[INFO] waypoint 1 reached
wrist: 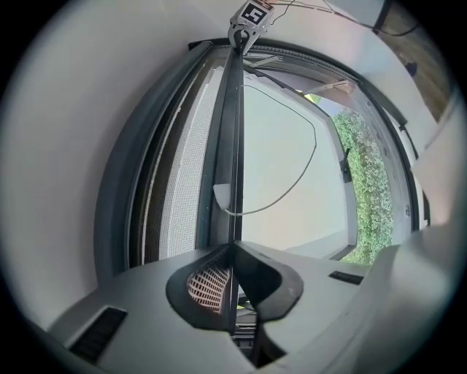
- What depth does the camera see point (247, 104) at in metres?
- 0.343 meters
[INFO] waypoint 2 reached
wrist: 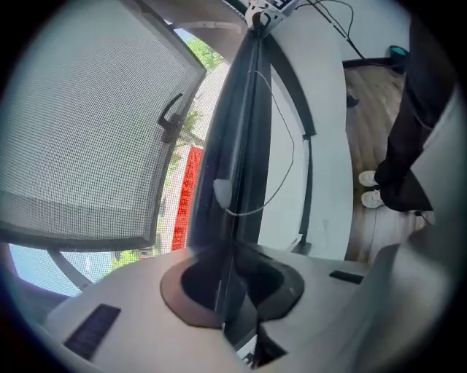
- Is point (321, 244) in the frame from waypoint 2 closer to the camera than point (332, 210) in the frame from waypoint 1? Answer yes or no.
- no
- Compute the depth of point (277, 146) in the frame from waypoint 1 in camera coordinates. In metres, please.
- 0.334 meters
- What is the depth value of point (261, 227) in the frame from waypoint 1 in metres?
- 0.243 meters
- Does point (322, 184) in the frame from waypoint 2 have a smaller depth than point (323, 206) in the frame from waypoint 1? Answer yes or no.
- no
